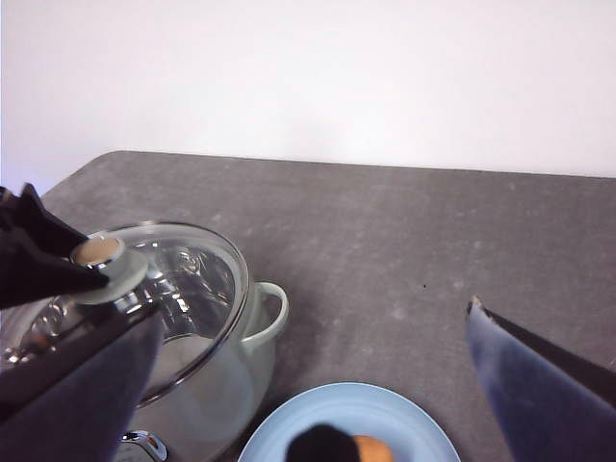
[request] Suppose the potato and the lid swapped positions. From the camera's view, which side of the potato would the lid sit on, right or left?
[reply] Right
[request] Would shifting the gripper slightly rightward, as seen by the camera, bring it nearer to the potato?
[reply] Yes
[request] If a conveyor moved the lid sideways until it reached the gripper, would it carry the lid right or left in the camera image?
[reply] Right
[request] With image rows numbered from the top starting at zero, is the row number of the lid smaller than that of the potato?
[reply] Yes
